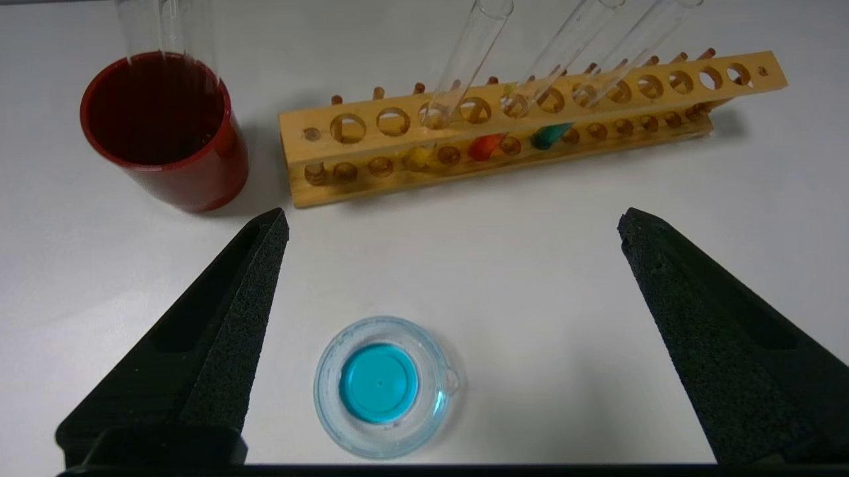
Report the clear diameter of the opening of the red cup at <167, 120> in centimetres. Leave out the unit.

7

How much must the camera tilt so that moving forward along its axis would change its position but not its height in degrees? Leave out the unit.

71

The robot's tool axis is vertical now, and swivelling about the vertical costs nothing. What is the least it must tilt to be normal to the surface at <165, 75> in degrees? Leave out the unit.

74

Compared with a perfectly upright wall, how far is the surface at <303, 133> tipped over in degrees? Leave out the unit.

85

